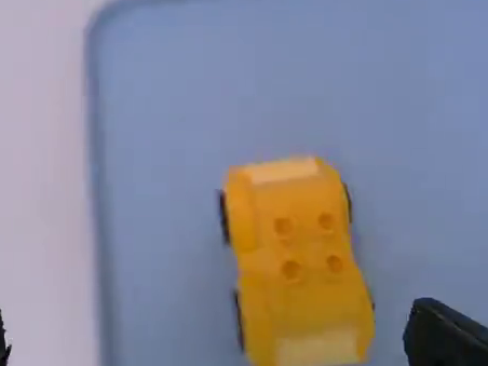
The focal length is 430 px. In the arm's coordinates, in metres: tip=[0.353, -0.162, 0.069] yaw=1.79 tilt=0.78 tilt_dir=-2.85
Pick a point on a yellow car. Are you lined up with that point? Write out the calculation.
Yellow car: at (305, 308)
Where the gripper would land if lowered straight down: (224, 317)
Error right in the picture ~ 0.030 m
Error up in the picture ~ 0.003 m
Picture right, in the arm's axes = (cos(yaw), sin(yaw)) = (cos(1.79), sin(1.79)) = (-0.217, 0.976)
Picture up, in the arm's axes = (-sin(yaw), cos(yaw)) = (-0.976, -0.217)
Move = error right * picture right + error up * picture up = 0.030 * (-0.217, 0.976) + 0.003 * (-0.976, -0.217) = (-0.009, 0.029) m
Goal = tip + move = (0.353, -0.162) + (-0.009, 0.029) = (0.344, -0.133) m
Distance to move = sqrt((-0.009)**2 + 0.029**2) = 0.030 m
Lined up (within 0.02 m)? 0.030 >= 0.02, so no
